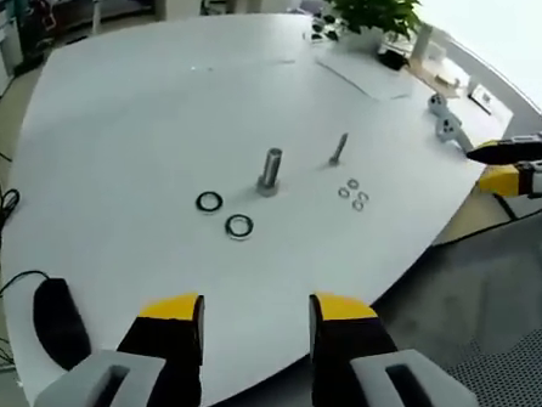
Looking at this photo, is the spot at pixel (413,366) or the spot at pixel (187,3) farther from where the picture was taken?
the spot at pixel (187,3)
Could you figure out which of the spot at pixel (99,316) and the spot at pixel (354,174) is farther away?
the spot at pixel (354,174)
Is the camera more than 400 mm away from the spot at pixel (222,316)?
no
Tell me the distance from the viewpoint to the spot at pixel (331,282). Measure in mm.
291 mm
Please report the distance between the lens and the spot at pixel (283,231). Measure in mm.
323 mm
